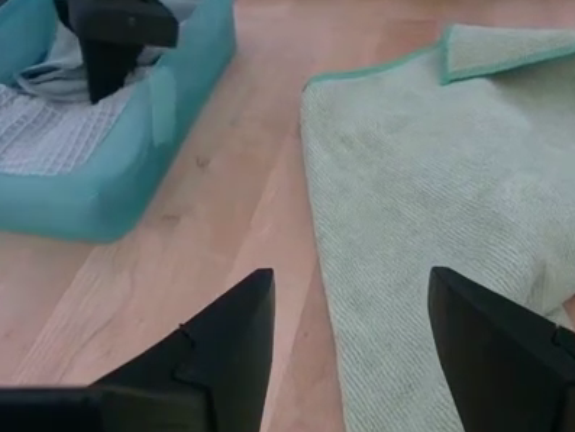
Tell me how far into the scene the teal tray at [83, 192] sits, measured from the camera. Measure in metres. 0.262
Let me know the depth of the point at [384, 329]. Measure in metres. 0.216
So is the point at [105, 331] further from the camera than 0.2 m, would you say? yes
If I'm looking through this camera, how far away is the point at [174, 81]? Measure in metres. 0.321
Is it the point at [164, 161] or the point at [571, 321] that's farther from the camera? point at [164, 161]
Between the point at [396, 234] and the point at [339, 126], how much farther out is the latter? Measure in metres. 0.067
